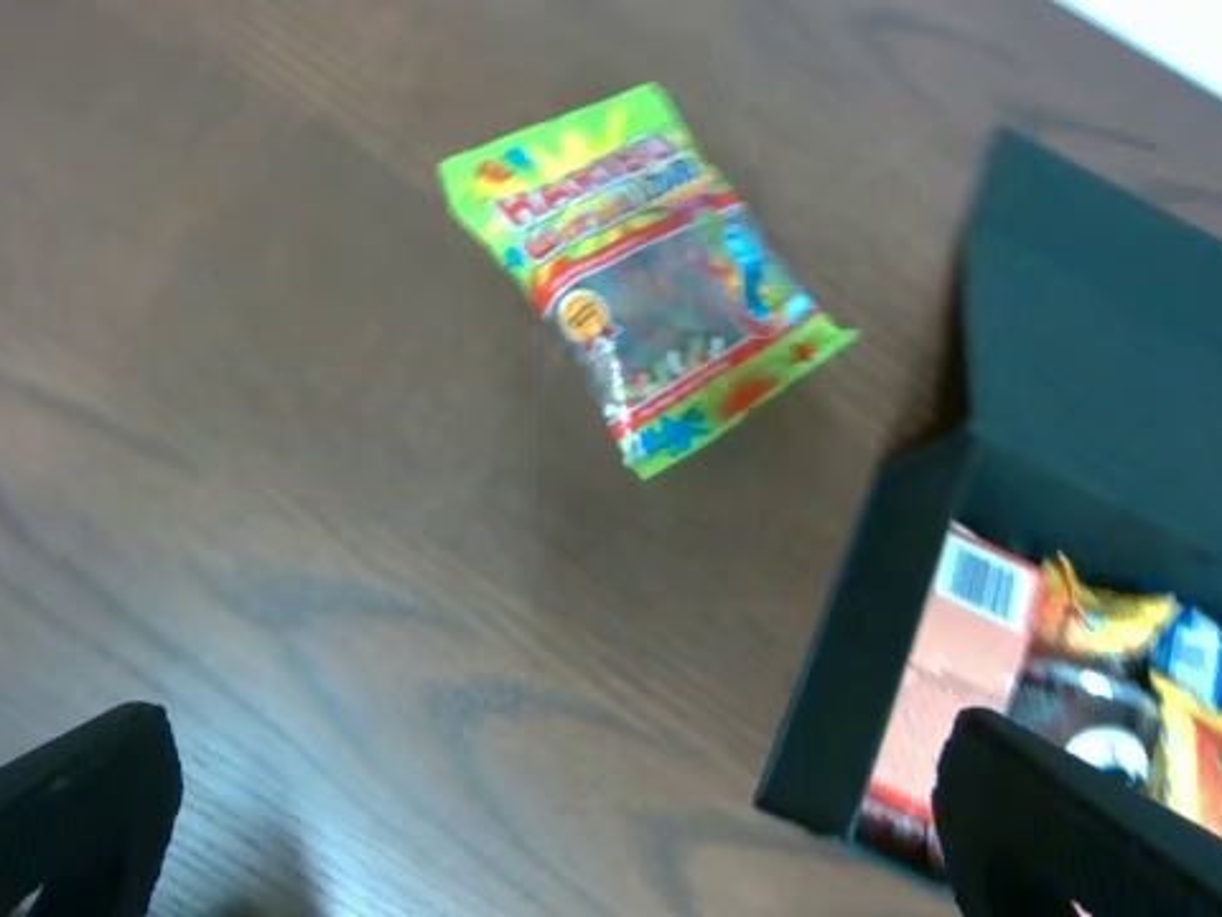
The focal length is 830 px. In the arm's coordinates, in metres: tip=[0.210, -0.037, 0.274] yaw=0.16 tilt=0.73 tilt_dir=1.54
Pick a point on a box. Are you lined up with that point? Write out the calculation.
Box: pixel (1118, 462)
Spot straight below the gripper: (435, 693)
Error right in the image ≈ 0.296 m
Error up in the image ≈ 0.104 m
Image right, in the arm's axes = (cos(yaw), sin(yaw)) = (cos(0.16), sin(0.16)) = (0.987, 0.159)
Image up, in the arm's axes = (-sin(yaw), cos(yaw)) = (-0.159, 0.987)
Move = error right · image right + error up · image up = 0.296 · (0.987, 0.159) + 0.104 · (-0.159, 0.987) = (0.276, 0.150) m
Target = tip + move = (0.210, -0.037) + (0.276, 0.150) = (0.486, 0.113) m
Distance to move = √(0.276² + 0.150²) = 0.314 m
Lined up (within 0.02 m)? 0.314 ≥ 0.02, so no
